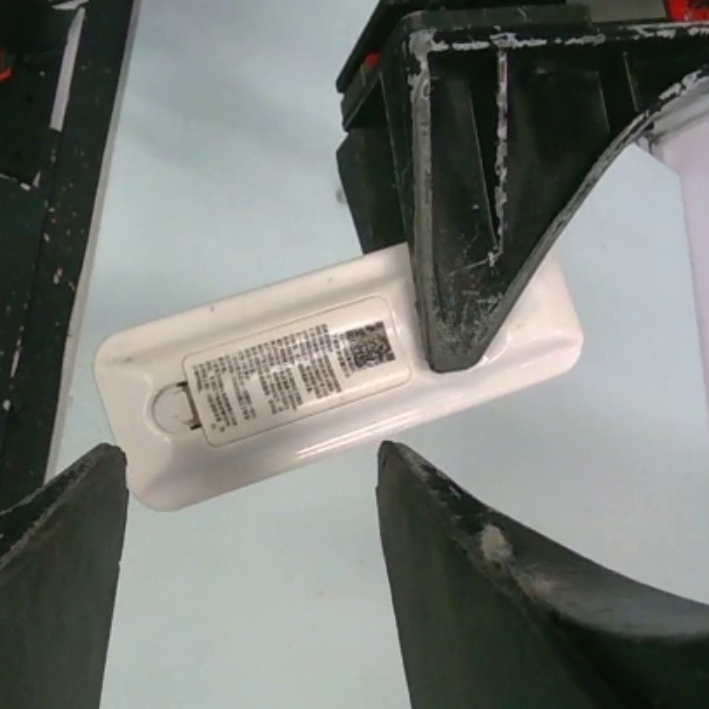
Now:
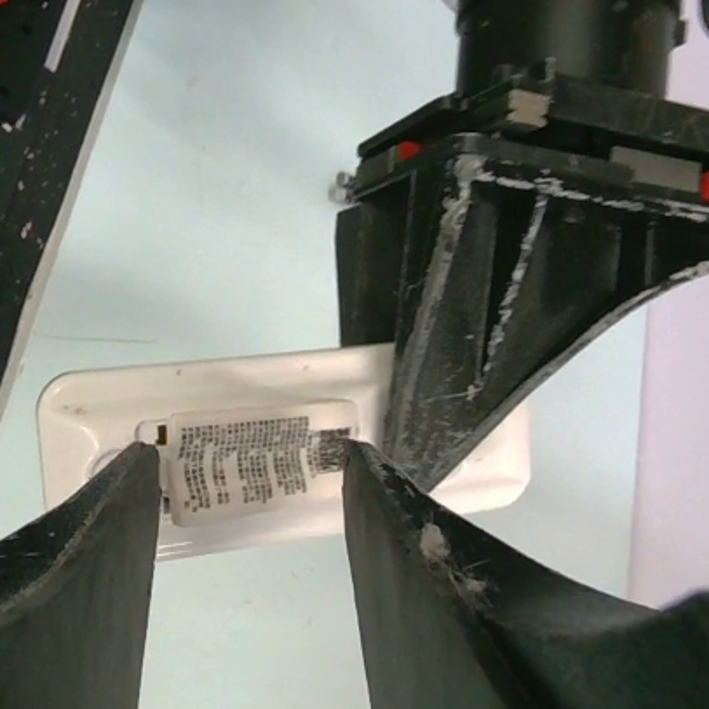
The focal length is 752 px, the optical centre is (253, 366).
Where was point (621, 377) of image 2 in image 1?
[674, 328]
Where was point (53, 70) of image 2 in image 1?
[59, 129]
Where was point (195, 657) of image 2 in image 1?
[278, 651]
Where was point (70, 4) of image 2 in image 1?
[65, 69]
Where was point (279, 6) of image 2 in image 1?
[259, 34]
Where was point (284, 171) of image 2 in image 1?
[290, 183]
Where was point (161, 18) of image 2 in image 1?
[150, 66]
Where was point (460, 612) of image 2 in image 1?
on the gripper
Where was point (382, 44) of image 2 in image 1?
hidden
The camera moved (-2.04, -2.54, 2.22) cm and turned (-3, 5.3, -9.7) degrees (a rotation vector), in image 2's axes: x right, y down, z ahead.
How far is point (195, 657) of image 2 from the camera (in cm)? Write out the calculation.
Match in image 1: (278, 651)
Lens distortion: small
Corrected for the turn = (278, 651) rotated by (3, -5.3, 9.7) degrees = (164, 602)
Shift in y = 602 - 657 = -55 px
Pixels from centre = 602 - 366 = 236 px
Depth = (focal length * move down - pixels from centre * move ahead) / shift = (752 * (-2.54) - 236 * 2.22) / (-55) = (-1910.08 - 523.92) / (-55) = -2434 / (-55) = 44.3 cm
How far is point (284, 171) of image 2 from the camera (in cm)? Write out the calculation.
Match in image 1: (290, 183)
Lens distortion: small
Corrected for the turn = (290, 183) rotated by (3, -5.3, 9.7) degrees = (255, 144)
Shift in x = 255 - 284 = -29 px
Pixels from centre = 255 - 253 = 2 px
Depth = (focal length * move right - pixels from centre * move ahead) / shift = (752 * (-2.04) - 2 * 2.22) / (-29) = (-1534.08 - 4.44) / (-29) = -1538.52 / (-29) = 53.1 cm
